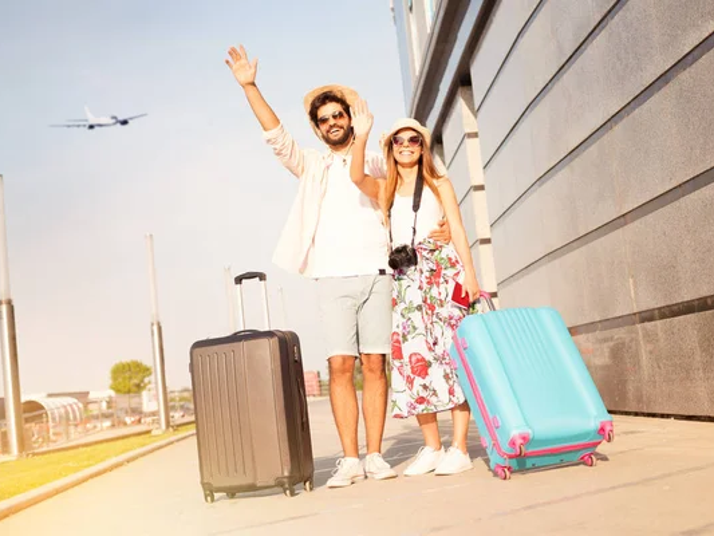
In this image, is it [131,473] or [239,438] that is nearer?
[239,438]

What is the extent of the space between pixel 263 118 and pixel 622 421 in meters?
4.09

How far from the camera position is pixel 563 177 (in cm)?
906

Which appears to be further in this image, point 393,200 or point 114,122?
point 114,122

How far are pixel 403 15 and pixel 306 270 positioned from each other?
1504 centimetres

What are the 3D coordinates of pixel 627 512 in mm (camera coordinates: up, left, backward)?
(-860, -952, -3162)

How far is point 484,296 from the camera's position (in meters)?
5.09

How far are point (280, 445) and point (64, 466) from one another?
6410mm

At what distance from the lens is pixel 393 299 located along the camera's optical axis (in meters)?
5.33

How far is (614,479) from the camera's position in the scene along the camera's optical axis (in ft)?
13.1

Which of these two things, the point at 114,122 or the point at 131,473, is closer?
the point at 131,473

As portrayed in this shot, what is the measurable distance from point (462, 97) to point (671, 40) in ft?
28.2

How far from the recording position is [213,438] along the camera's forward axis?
504cm

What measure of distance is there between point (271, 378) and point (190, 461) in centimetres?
450

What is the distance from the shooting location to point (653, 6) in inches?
246

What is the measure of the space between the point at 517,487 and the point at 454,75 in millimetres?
10731

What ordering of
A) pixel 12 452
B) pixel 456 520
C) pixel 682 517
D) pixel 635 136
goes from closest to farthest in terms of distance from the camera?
pixel 682 517 < pixel 456 520 < pixel 635 136 < pixel 12 452

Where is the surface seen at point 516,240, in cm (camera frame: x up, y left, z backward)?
(36, -208, -1176)

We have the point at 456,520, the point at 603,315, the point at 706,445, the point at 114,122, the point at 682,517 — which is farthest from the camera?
the point at 114,122

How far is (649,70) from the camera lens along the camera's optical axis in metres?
6.45

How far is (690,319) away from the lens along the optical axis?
6.29m

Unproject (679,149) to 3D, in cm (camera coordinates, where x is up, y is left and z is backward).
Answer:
(81, -220, -611)

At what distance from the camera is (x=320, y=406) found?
23.7 meters
